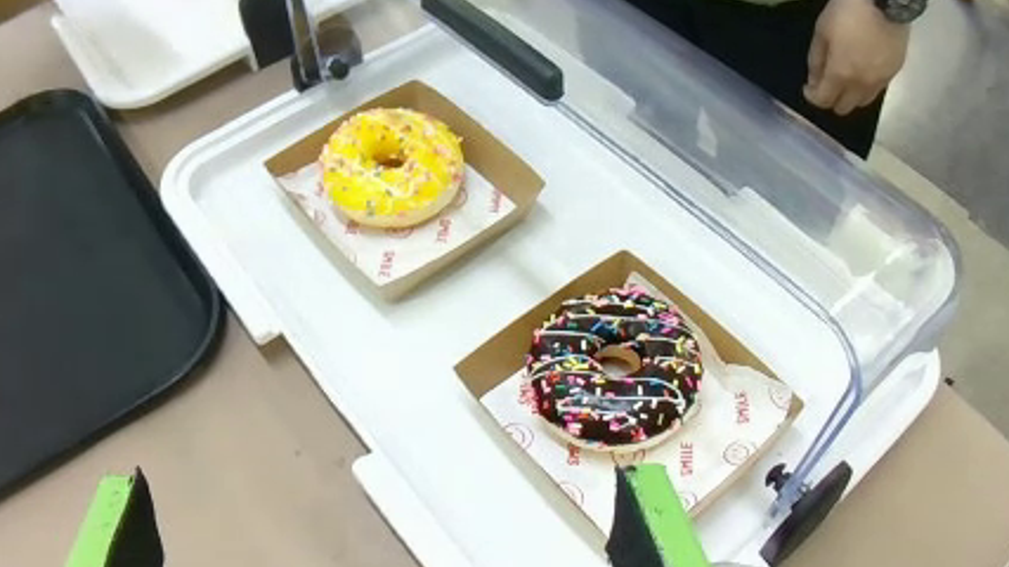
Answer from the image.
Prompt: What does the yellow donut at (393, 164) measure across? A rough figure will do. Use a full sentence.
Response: The true width of the yellow donut at (393, 164) is 4 in.

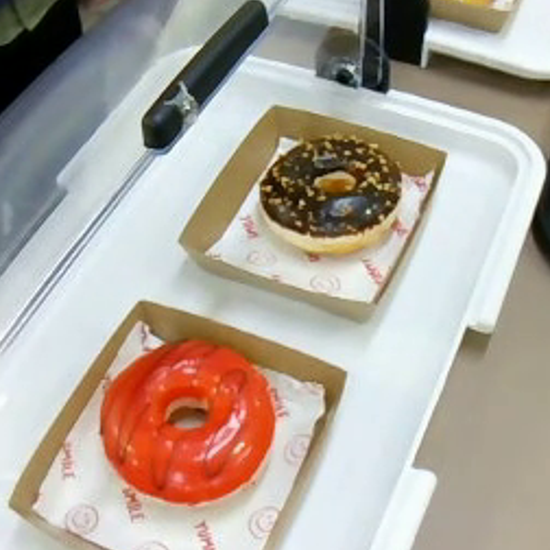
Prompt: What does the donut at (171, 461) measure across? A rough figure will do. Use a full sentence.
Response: The true width of the donut at (171, 461) is 4 in.

